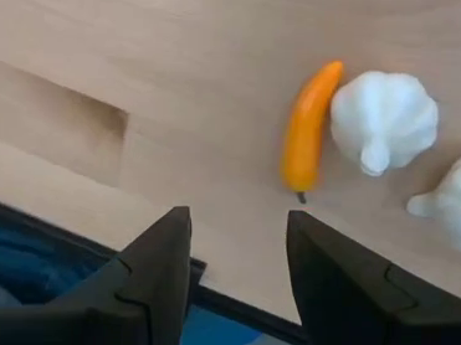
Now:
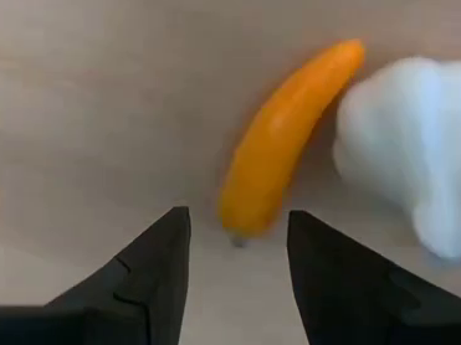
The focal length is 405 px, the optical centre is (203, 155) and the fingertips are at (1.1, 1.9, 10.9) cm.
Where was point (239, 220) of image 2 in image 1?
[293, 182]
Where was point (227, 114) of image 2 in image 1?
[274, 109]
